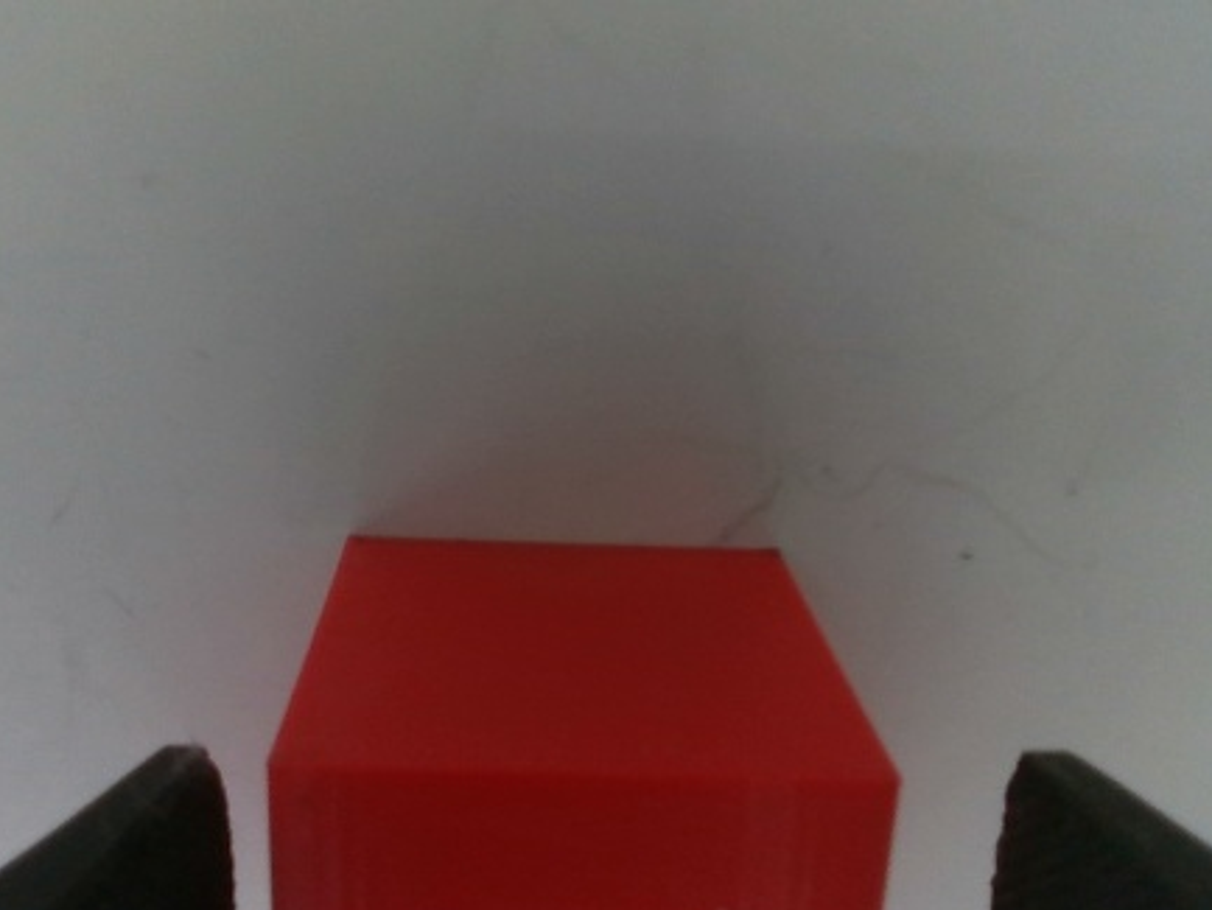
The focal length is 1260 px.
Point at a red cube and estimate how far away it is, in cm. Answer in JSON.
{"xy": [583, 774], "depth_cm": 10.0}
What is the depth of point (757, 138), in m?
0.128
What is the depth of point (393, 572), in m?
0.133
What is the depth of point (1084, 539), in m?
0.142
